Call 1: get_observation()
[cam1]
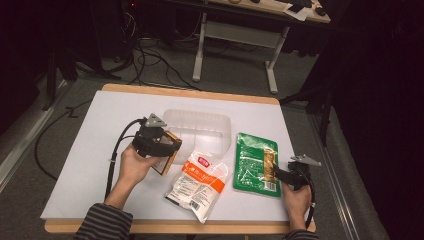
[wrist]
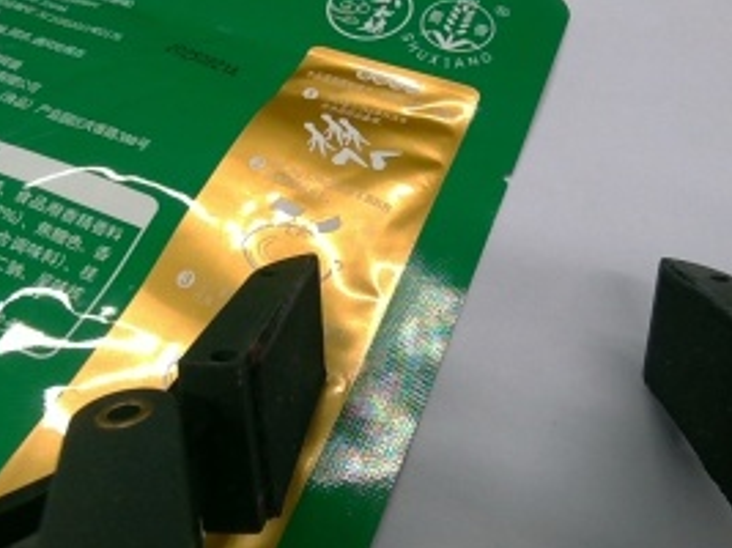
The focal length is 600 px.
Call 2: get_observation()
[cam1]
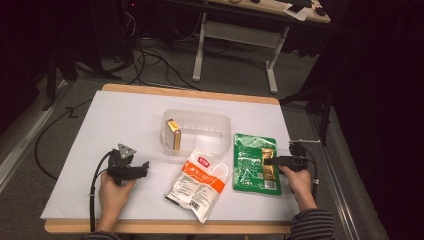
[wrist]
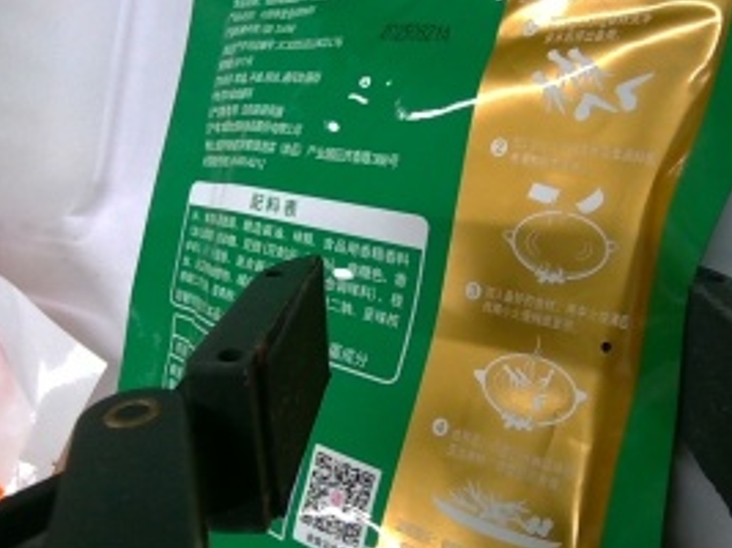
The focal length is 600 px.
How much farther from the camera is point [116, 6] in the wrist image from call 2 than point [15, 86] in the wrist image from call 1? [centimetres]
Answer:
7.5 cm.
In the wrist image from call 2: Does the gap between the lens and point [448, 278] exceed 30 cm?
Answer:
No.
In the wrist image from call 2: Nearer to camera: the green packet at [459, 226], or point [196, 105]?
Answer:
The green packet at [459, 226].
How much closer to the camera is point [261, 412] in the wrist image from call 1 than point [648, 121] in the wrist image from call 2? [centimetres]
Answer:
3.8 cm.
